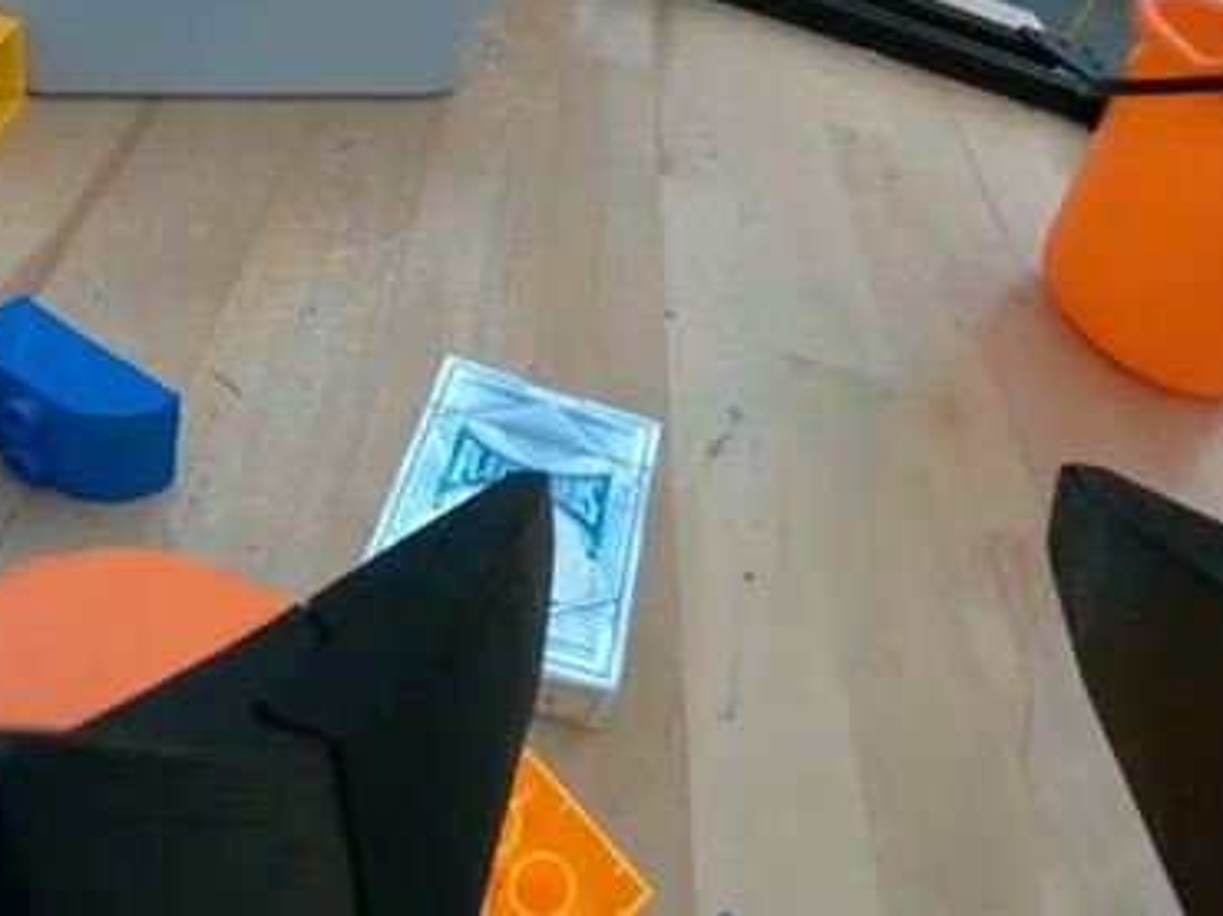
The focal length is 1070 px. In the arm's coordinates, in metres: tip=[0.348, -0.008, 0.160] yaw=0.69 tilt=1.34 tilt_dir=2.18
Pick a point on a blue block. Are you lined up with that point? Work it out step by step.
Blue block: at (64, 405)
Where the gripper would land, going straight down: below the picture
Gap right in the picture ≈ -0.119 m
Gap up in the picture ≈ 0.103 m
Picture right, in the arm's axes = (cos(yaw), sin(yaw)) = (cos(0.69), sin(0.69)) = (0.771, 0.637)
Picture up, in the arm's axes = (-sin(yaw), cos(yaw)) = (-0.637, 0.771)
Move = gap right × picture right + gap up × picture up = -0.119 × (0.771, 0.637) + 0.103 × (-0.637, 0.771) = (-0.157, 0.004) m
Goal = tip + move = (0.348, -0.008) + (-0.157, 0.004) = (0.191, -0.004) m
Length of the move = √((-0.157)² + 0.004²) = 0.157 m
Lined up (within 0.02 m)? 0.157 ≥ 0.02, so no
